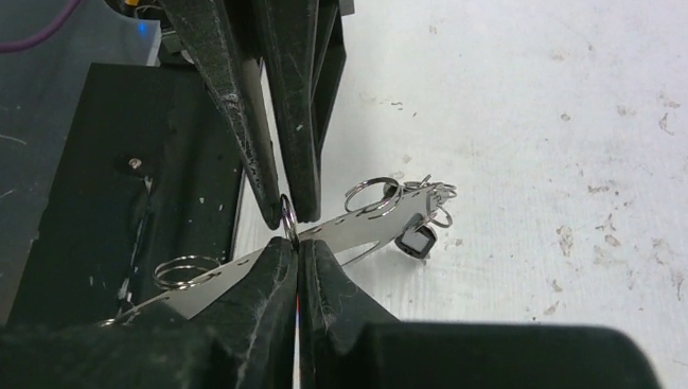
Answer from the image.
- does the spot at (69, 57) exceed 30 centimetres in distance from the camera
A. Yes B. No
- A
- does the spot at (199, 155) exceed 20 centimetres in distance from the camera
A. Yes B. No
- A
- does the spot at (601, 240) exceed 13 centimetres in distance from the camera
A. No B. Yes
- B
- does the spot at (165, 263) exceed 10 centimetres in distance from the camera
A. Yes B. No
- A
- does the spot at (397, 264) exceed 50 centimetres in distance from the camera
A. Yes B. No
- B
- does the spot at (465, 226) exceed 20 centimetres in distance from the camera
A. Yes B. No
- A
